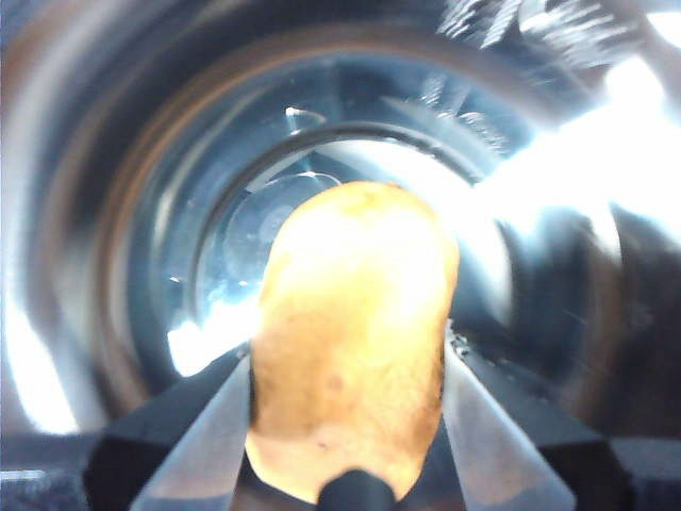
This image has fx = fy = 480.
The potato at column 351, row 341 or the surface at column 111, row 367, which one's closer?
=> Going with the potato at column 351, row 341.
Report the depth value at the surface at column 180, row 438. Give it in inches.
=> Around 3.3 inches.
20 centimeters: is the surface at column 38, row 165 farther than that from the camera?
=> No
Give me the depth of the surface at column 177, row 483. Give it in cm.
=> About 8.3 centimeters.
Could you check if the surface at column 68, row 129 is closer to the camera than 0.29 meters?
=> Yes
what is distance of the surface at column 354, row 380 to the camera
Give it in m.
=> Approximately 0.111 meters.
